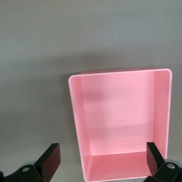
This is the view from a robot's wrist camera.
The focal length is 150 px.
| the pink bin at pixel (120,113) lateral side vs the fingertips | right |
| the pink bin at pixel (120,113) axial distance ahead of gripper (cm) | 30.6 |
